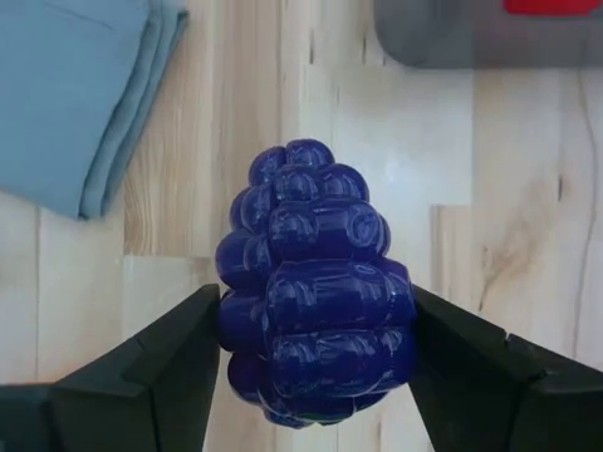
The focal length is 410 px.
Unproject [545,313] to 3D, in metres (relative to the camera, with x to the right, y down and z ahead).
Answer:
(0.122, 0.044, 0.214)

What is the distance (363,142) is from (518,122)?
0.079m

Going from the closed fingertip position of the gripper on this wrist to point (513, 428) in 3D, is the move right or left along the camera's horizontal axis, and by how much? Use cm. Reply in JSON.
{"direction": "right", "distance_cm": 3.0}

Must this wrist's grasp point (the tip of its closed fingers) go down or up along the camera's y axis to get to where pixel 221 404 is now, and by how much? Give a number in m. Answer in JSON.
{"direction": "down", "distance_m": 0.070}

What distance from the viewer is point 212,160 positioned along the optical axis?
8.02 inches

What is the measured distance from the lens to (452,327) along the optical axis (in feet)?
0.260

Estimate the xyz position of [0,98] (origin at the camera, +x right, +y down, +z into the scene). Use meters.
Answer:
(-0.146, -0.062, 0.185)

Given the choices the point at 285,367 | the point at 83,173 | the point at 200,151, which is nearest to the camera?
the point at 285,367

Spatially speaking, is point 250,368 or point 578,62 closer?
point 250,368

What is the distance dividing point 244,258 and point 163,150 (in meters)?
0.133

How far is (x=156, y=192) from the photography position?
0.660 feet

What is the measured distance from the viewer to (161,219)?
20.1 centimetres

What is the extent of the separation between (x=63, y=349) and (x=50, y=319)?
1.7cm

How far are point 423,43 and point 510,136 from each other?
6.4 cm

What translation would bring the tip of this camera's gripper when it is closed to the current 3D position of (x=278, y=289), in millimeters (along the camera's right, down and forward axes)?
(-6, -7, -28)

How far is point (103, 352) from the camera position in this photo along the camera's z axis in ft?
0.647

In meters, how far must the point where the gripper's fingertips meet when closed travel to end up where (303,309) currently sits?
0.030

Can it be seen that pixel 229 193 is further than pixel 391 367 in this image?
Yes

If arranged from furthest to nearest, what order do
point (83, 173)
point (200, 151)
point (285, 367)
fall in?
point (200, 151)
point (83, 173)
point (285, 367)

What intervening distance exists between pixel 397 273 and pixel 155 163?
0.503ft

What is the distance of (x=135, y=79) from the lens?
189 millimetres

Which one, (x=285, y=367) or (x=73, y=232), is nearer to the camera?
(x=285, y=367)

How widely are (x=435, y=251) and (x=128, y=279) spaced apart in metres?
0.155

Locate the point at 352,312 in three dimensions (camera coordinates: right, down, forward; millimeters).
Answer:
(10, 17, 81)

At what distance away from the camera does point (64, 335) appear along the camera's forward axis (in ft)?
0.642

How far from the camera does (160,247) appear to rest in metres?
0.201

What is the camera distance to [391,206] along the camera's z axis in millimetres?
209
